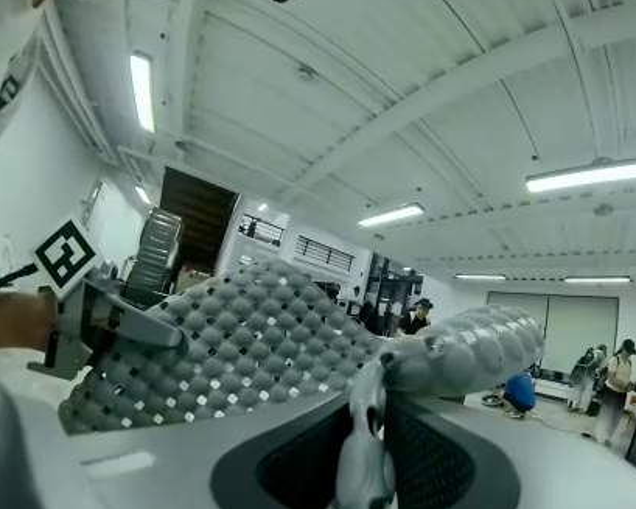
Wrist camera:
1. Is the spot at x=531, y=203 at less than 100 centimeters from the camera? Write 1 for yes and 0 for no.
0
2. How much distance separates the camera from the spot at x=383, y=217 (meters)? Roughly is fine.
The spot at x=383, y=217 sits about 3.05 meters away.
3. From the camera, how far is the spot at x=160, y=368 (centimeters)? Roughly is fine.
It's 24 centimeters away.
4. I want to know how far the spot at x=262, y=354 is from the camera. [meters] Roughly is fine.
I'd say 0.31 meters.
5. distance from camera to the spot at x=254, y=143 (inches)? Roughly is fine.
111 inches, roughly.
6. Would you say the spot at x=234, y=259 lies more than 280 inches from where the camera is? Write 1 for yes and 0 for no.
0
